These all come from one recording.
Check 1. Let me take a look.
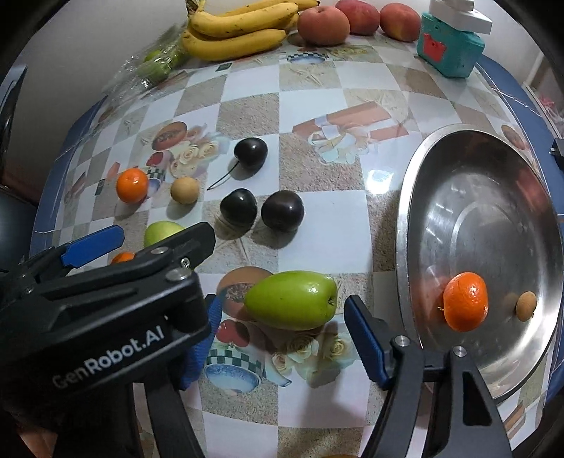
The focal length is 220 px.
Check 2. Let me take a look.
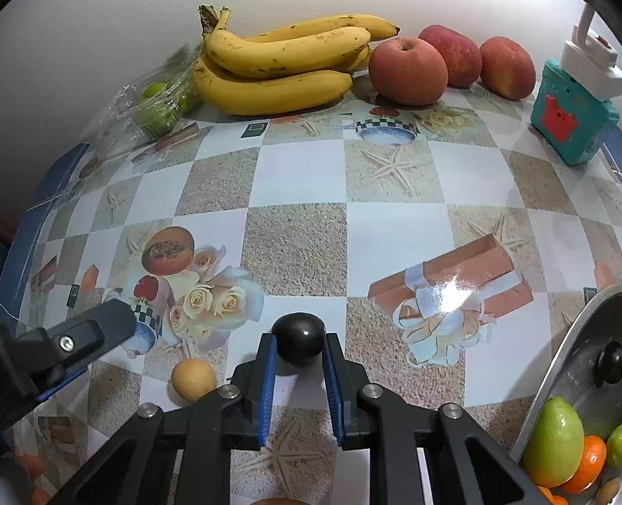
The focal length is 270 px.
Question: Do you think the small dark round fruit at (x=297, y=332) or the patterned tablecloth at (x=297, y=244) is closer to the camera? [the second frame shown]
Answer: The small dark round fruit.

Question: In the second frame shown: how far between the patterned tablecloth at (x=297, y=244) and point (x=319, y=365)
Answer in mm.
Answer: ~72 mm.

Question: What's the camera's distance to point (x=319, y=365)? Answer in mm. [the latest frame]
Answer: ~130 mm.

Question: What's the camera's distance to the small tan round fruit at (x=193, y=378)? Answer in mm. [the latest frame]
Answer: ~116 mm.

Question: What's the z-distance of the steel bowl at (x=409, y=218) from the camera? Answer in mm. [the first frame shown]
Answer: ~111 mm.

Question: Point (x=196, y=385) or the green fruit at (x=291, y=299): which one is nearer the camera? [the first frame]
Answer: The green fruit at (x=291, y=299).

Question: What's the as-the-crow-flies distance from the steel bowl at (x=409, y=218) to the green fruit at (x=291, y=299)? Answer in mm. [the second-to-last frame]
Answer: ~84 mm.

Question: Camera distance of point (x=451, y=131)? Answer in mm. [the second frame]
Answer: ~186 mm.

